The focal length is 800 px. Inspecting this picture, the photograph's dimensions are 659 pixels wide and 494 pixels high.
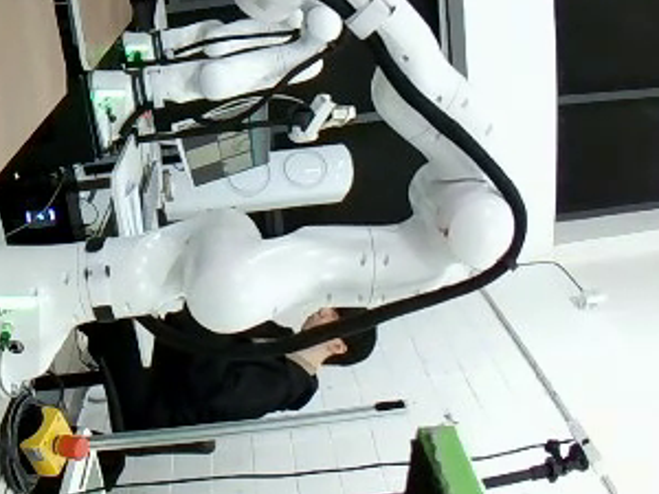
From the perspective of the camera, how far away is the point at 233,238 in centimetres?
100.9

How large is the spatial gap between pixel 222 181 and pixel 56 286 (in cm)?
263.7

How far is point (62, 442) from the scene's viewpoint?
1.07 m

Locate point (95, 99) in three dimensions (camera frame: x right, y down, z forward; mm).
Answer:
(-606, -387, 1992)

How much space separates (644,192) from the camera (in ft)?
18.70

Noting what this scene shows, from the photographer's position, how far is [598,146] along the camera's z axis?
17.990ft

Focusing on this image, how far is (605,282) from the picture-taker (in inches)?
199.82

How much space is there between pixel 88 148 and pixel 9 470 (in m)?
1.14

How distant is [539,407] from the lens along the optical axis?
157.23 inches

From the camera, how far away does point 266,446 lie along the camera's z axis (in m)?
3.97

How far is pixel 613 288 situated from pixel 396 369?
1.62 metres

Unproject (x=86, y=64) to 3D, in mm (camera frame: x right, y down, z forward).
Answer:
(-602, -461, 1896)

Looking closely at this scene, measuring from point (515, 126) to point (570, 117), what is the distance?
0.52 m

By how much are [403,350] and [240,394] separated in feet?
6.52

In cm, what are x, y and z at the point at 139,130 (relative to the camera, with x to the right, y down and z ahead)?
(-61.2, -38.0, 251.1)

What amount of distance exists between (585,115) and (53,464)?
4994 mm

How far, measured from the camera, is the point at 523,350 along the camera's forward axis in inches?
173.10

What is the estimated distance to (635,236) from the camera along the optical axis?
5648 mm
